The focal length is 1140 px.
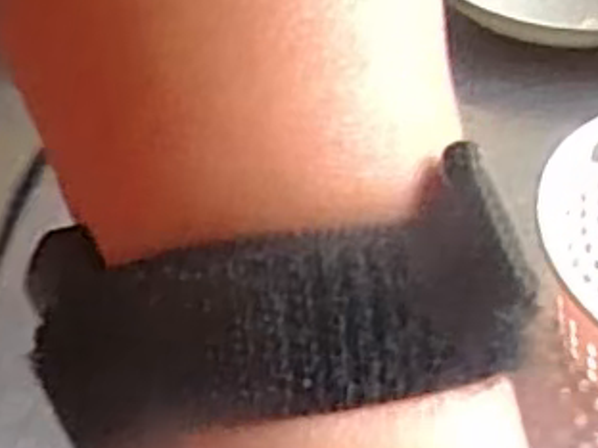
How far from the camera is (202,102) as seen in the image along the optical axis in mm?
133

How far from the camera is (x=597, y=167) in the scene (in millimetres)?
585

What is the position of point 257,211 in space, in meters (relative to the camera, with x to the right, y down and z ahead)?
(-0.005, -0.001, 0.133)

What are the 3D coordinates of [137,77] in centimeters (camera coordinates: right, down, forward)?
(-1.8, -1.7, 13.6)

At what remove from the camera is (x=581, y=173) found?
578 mm

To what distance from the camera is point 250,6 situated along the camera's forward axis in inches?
5.21

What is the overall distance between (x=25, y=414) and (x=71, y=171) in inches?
15.78

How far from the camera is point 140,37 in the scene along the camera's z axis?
0.135m

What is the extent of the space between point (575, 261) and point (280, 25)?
1.570 feet

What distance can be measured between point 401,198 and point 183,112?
0.089 ft

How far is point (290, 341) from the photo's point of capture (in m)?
0.130

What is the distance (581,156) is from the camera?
0.575m

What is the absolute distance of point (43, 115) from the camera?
147mm

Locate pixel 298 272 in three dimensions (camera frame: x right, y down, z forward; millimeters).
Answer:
(0, 6, 131)

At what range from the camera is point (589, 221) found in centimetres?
58.9
